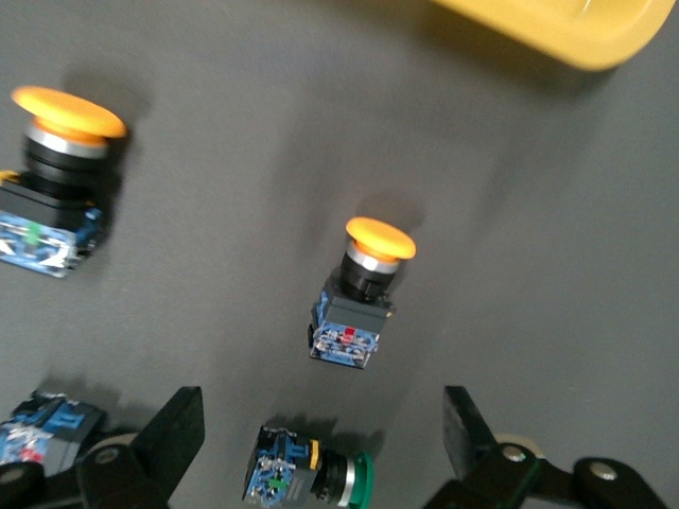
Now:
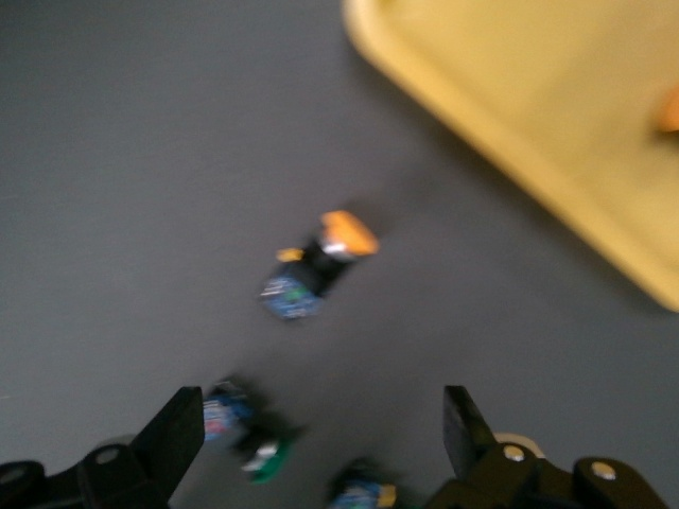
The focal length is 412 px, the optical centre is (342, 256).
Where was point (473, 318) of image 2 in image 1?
[331, 186]
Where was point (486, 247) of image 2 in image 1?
[303, 75]
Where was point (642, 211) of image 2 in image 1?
out of view
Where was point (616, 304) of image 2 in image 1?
[517, 100]
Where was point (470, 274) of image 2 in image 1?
[298, 123]
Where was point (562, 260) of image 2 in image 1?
[418, 58]
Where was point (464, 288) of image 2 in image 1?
[299, 148]
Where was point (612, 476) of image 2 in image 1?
on the gripper
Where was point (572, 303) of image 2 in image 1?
[456, 119]
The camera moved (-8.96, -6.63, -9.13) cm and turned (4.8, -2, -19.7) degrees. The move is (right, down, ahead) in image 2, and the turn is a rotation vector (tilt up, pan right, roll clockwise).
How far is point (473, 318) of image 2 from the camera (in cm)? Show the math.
Match in image 1: (331, 186)
Lens distortion: small
With the camera's turn undone = (331, 186) rotated by (-4.8, 2, 19.7) degrees = (363, 223)
Parallax in x = 363 - 473 = -110 px
Pixels from centre = 363 - 342 = 21 px
Depth = (focal length · move right - pixels from centre · move ahead) / parallax = (412 · (-8.96) - 21 · (-9.13)) / (-110) = (-3691.52 - (-191.73)) / (-110) = -3499.79 / (-110) = 31.8 cm
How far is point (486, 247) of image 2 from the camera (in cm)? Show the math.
Match in image 1: (303, 75)
Lens distortion: small
With the camera's turn undone = (303, 75) rotated by (-4.8, 2, 19.7) degrees = (374, 114)
Parallax in y = 114 - 247 = -133 px
Pixels from centre = 114 - 256 = -142 px
Depth = (focal length · move down - pixels from centre · move ahead) / parallax = (412 · (-6.63) - (-142) · (-9.13)) / (-133) = (-2731.56 - 1296.46) / (-133) = -4028.02 / (-133) = 30.3 cm
